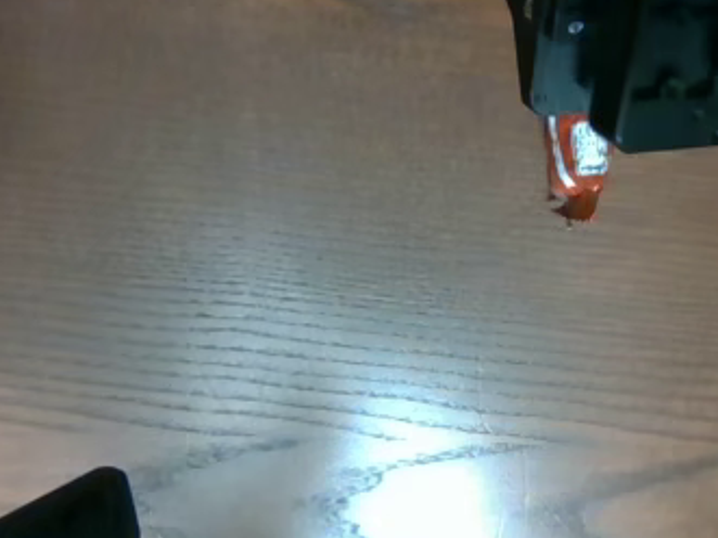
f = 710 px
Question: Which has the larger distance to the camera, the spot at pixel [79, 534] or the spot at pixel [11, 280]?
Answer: spot at pixel [11, 280]

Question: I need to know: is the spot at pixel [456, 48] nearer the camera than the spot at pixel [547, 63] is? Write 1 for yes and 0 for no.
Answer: 0

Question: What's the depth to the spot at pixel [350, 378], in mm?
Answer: 312

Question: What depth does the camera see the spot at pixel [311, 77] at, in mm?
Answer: 281

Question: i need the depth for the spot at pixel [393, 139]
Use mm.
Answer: 286

